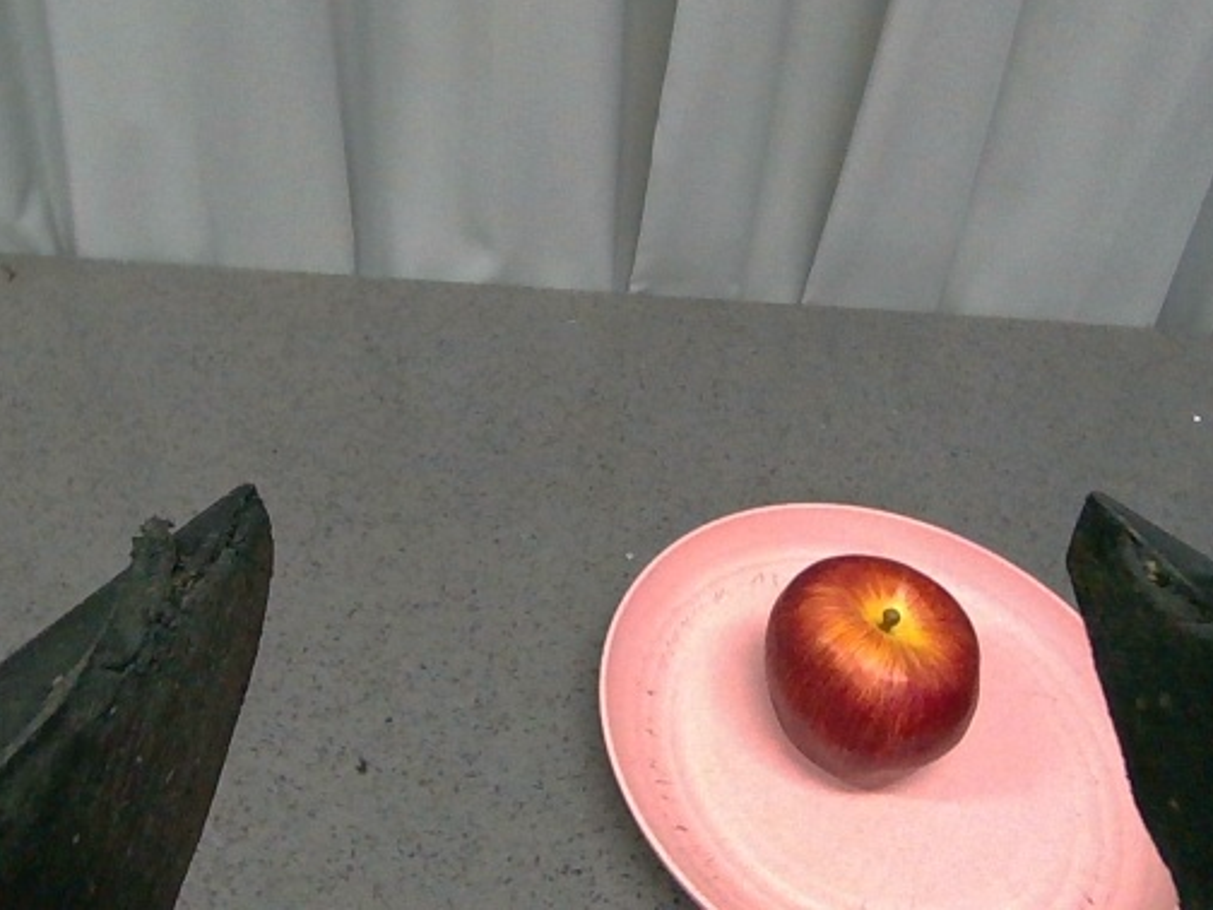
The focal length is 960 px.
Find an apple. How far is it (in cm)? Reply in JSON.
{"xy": [872, 643], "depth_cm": 34.8}
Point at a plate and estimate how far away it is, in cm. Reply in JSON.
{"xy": [1021, 819], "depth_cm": 36.4}
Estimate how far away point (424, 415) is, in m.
0.567
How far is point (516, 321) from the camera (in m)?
0.660
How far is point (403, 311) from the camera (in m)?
0.659
